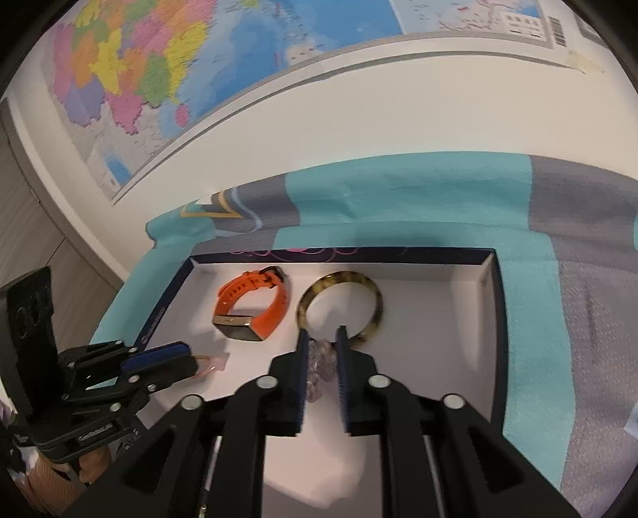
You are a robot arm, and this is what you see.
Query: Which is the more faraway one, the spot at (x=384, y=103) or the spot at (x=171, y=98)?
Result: spot at (x=171, y=98)
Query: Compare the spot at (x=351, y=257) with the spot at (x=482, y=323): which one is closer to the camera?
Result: spot at (x=482, y=323)
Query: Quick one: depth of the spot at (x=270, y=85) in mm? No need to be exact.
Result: 185
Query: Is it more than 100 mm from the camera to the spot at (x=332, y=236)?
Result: yes
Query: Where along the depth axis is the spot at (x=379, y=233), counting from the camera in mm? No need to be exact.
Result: 211
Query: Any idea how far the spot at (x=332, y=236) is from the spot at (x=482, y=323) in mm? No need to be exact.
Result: 150
